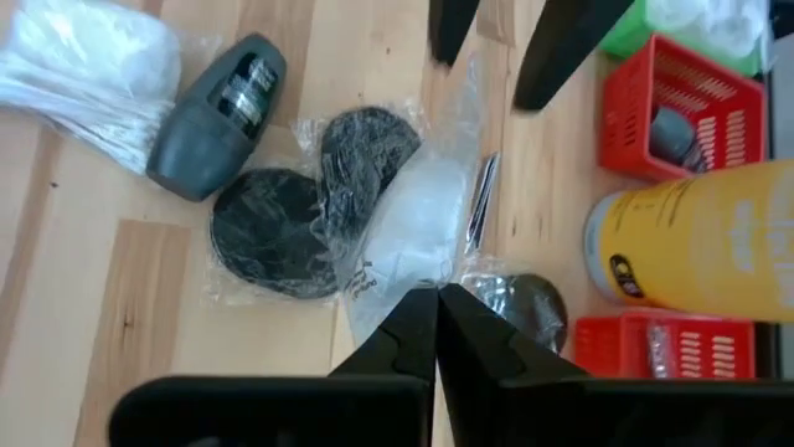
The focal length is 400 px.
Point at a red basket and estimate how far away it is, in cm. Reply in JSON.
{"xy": [665, 76], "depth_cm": 36.9}
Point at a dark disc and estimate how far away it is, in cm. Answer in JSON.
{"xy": [266, 229], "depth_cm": 24.8}
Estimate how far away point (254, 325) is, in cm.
24.7
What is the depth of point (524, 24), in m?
0.35
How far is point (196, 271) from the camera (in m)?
0.24
